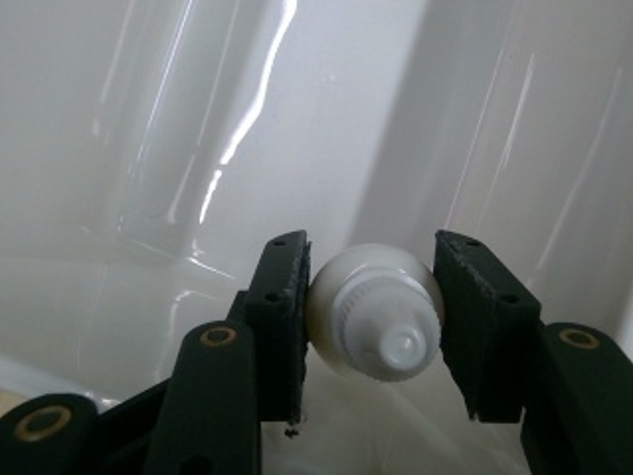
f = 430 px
> Would you say the small white bottle seen at (372, 307) is wider than 39 millimeters?
Options: No | Yes
No
